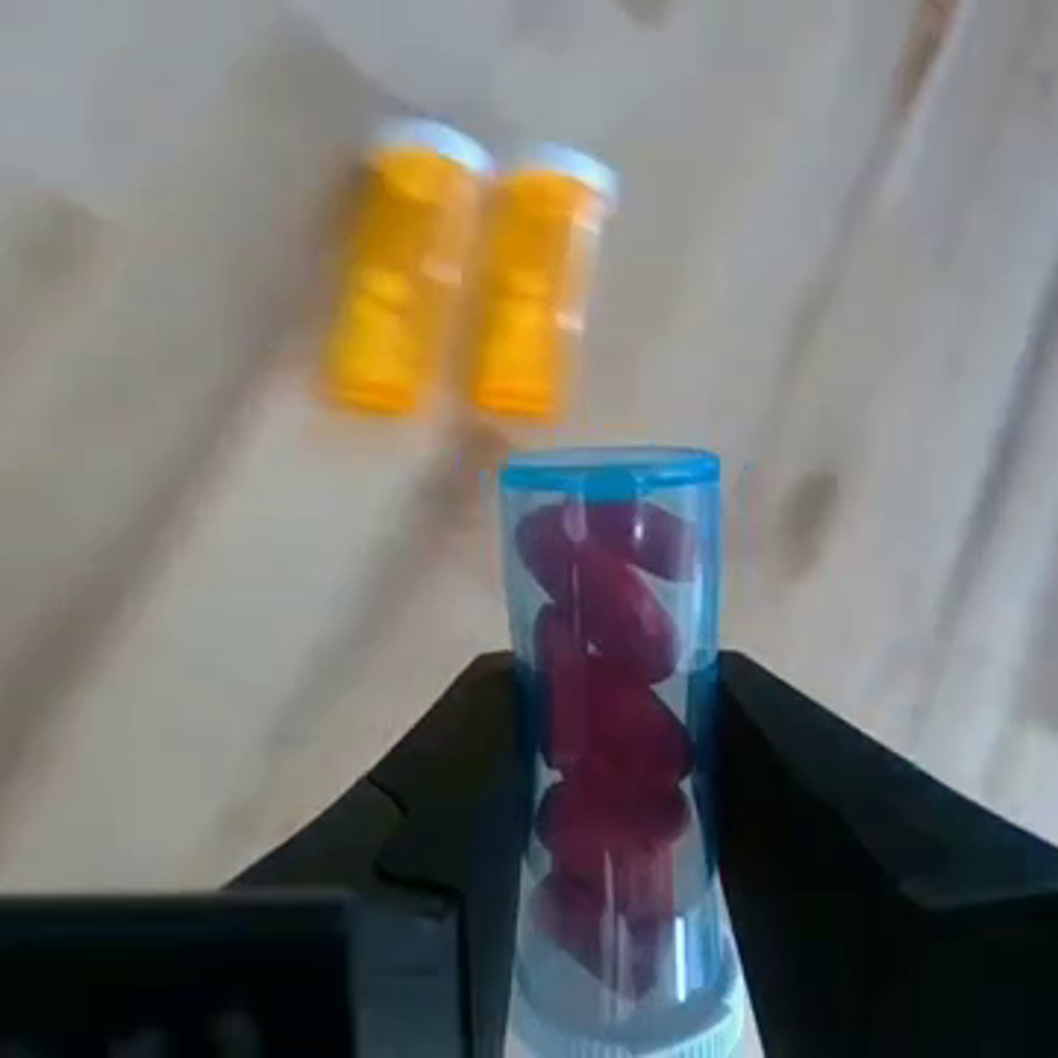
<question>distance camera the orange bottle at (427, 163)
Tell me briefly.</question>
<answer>The depth is 20.8 cm.</answer>
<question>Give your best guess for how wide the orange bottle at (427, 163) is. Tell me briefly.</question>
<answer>Just about 2.7 cm.</answer>
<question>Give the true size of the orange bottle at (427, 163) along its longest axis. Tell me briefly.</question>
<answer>Somewhere around 6.4 cm.</answer>
